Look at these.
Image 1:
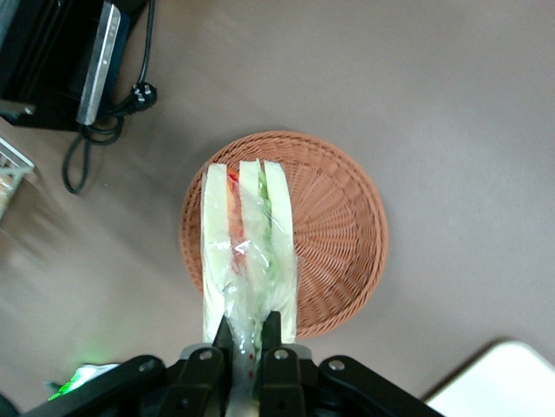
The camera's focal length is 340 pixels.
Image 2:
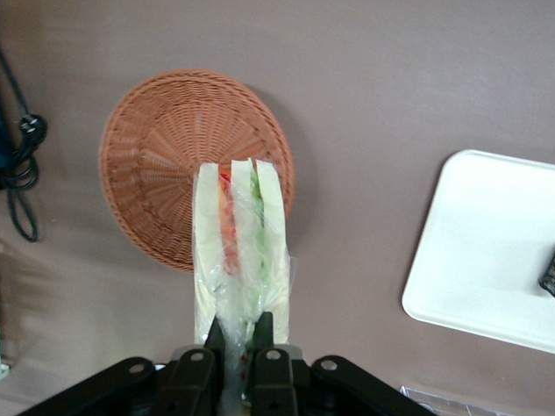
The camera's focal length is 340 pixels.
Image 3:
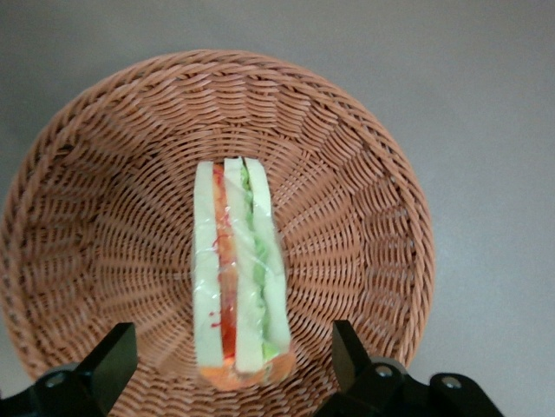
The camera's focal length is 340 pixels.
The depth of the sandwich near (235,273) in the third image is 18 centimeters.
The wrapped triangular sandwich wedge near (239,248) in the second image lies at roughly 17 centimeters from the camera.
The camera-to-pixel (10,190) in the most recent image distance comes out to 21 centimeters.
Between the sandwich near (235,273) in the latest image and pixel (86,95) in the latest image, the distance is 15 centimeters.
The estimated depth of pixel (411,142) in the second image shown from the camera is 47 centimeters.
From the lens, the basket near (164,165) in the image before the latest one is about 54 centimeters away.
